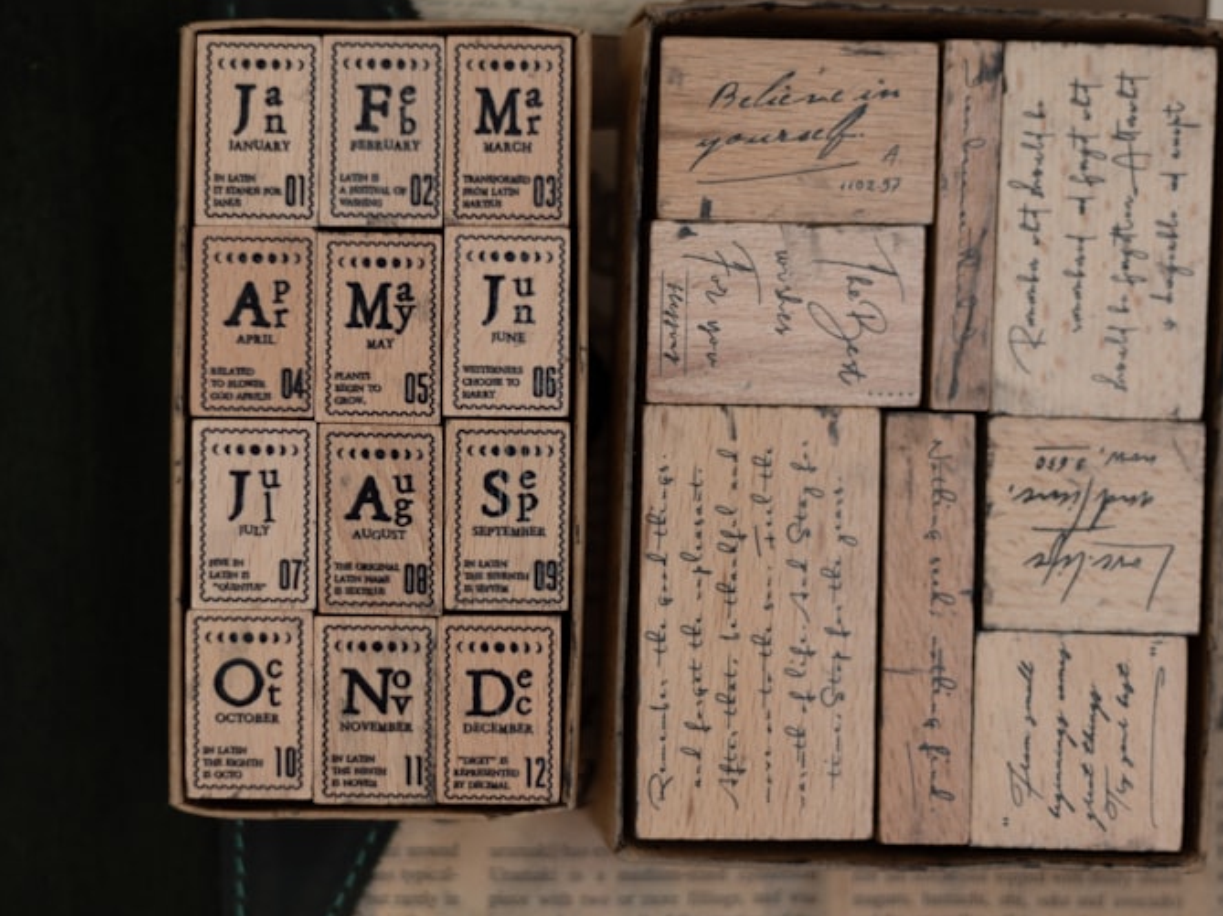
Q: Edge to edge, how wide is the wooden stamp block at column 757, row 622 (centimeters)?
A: Roughly 3.8 centimeters
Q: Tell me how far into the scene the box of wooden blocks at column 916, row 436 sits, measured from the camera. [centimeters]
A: Roughly 32.3 centimeters
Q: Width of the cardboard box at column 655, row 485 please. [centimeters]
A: Roughly 9.7 centimeters
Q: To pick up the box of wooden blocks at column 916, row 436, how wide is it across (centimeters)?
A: Roughly 9.6 centimeters
